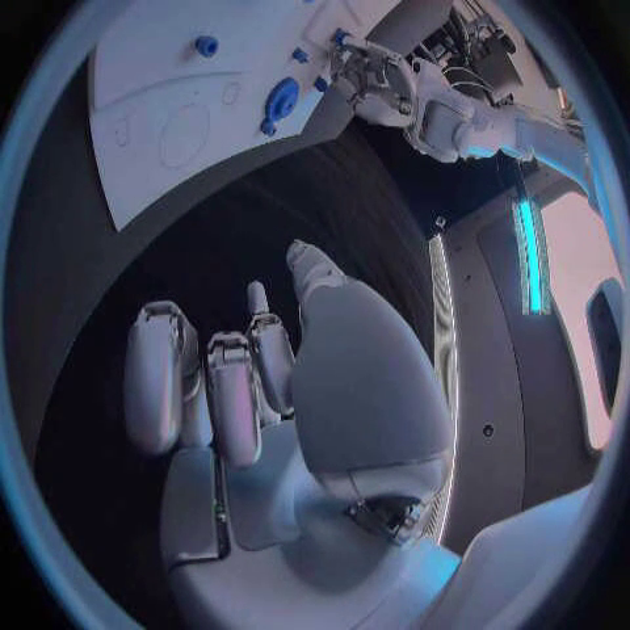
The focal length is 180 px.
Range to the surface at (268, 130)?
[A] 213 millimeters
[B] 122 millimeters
[A]

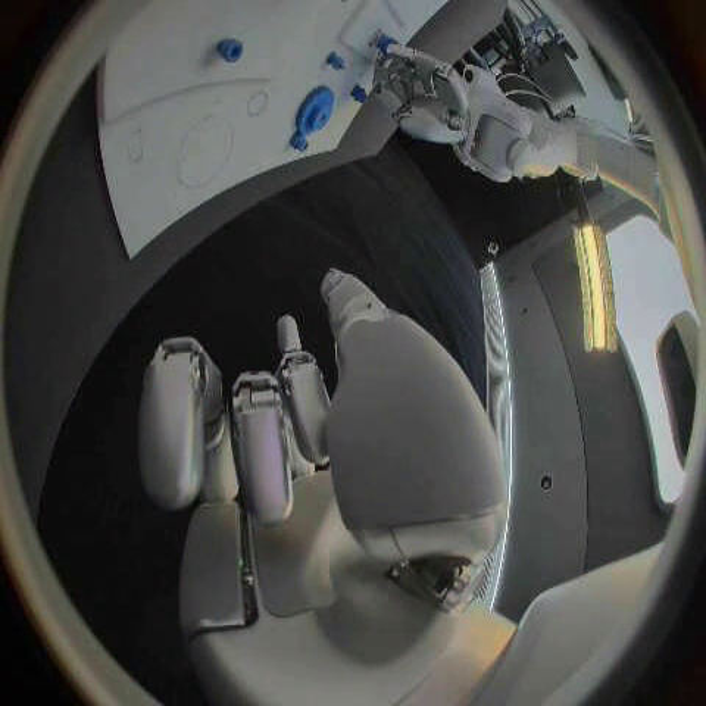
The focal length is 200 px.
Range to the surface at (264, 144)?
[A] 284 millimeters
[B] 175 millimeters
[B]

